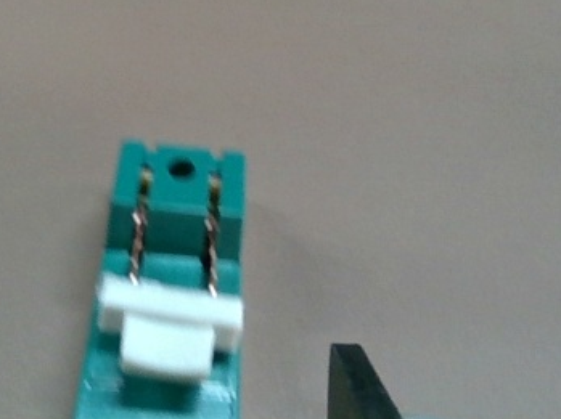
> Does the white slider at pixel (171, 328) stretch wider than 43 mm? (yes/no)
No
> Depth reading at the white slider at pixel (171, 328)? Reply in plain English.
The image puts the white slider at pixel (171, 328) at a depth of 160 mm.
> In the real world, how long is the white slider at pixel (171, 328)? Reply in plain English.
Along its longest axis, the white slider at pixel (171, 328) measures 37 mm.
